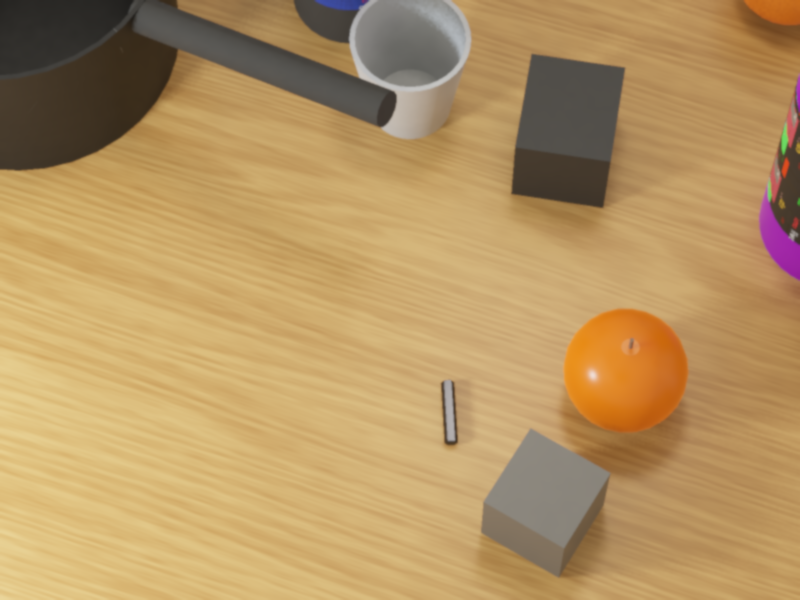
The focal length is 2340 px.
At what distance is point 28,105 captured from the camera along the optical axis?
1.38 m

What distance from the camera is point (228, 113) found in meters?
1.47

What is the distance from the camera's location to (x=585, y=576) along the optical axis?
133.9cm

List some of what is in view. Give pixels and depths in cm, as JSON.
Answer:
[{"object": "block", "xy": [567, 130], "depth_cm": 139.4}]

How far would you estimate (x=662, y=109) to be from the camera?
1.47m

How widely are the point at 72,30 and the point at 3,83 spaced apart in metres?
0.15

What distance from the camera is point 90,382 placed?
4.565ft

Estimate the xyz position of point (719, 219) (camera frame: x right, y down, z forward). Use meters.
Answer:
(0.196, -0.049, 1.435)

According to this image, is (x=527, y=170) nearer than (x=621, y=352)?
No

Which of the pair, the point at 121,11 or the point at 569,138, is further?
the point at 121,11

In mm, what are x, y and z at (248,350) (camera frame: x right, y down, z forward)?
(-90, 30, 1400)

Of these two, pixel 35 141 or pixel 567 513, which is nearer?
pixel 567 513

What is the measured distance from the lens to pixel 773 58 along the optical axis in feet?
4.87

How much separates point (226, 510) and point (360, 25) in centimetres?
30.2

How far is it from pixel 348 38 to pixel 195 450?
0.953ft

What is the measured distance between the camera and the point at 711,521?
1352 millimetres

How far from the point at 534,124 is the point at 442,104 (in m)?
0.06

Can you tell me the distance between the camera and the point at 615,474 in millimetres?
1365
